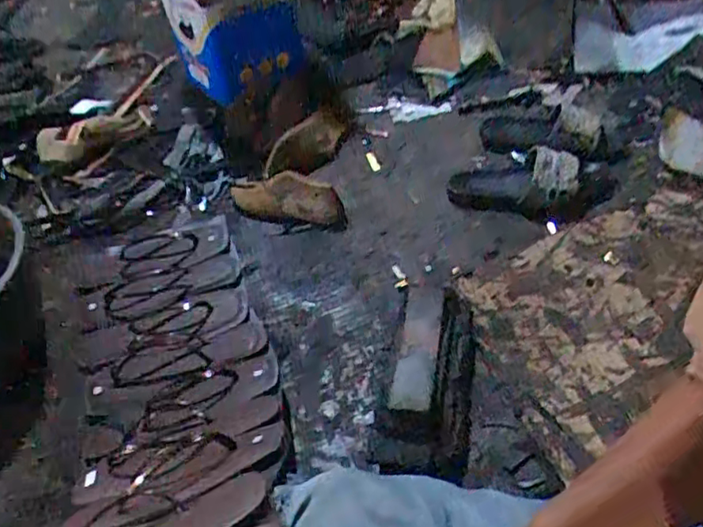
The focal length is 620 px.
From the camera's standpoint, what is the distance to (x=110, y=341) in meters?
0.88

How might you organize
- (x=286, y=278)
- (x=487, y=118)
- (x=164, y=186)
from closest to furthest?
(x=286, y=278) → (x=164, y=186) → (x=487, y=118)

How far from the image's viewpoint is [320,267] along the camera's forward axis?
1.04 m

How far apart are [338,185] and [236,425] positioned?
2.019 feet

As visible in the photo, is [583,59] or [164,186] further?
[583,59]

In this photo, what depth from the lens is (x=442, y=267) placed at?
1013 mm

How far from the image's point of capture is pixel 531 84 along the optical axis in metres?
1.32

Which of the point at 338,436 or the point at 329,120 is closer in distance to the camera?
the point at 338,436

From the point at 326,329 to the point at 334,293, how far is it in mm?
81

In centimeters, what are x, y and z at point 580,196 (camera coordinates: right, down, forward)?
(39.0, -11.4, 105.9)

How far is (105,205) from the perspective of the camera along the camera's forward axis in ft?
3.50

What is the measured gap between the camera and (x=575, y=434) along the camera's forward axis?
0.76 meters

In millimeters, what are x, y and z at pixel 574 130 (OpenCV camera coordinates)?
(408, -242, 1135)

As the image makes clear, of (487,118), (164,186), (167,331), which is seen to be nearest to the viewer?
(167,331)

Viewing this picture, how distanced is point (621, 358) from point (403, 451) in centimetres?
31.8

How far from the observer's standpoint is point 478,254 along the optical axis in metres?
1.01

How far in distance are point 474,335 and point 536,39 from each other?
831mm

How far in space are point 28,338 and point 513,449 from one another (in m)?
0.72

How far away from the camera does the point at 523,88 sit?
4.302 ft

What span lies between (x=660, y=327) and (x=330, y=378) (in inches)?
17.92

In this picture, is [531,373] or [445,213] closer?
[531,373]

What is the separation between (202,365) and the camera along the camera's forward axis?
881 millimetres

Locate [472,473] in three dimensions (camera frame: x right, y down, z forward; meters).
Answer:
(0.145, 0.251, 0.742)
